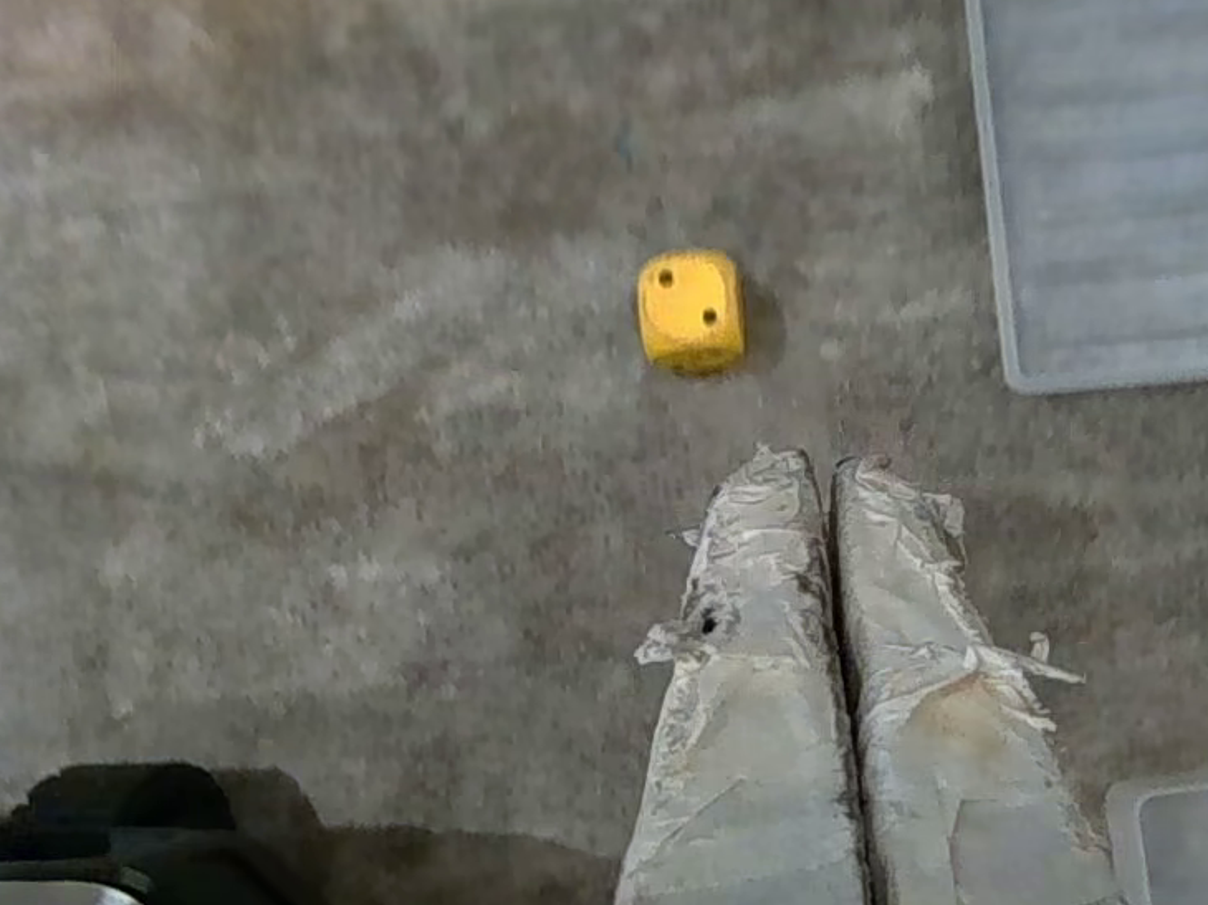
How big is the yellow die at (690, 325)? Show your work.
Real size ≈ 6.4 cm
Edges: (684, 250), (695, 373)
Size in pixels = √((695 − 684)² + (373 − 250)²) = 123 px
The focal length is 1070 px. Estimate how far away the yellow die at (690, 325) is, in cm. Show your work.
Depth = focal length × real size / size in pixels = 1070 × 6.4 / 123 = 55.7 cm
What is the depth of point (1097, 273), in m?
0.583
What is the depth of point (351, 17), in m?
0.615
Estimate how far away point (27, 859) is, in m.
0.353
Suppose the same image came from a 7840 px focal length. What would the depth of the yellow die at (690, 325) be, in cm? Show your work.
Depth = focal length × real size / size in pixels = 7840 × 6.4 / 123 = 407.9 cm
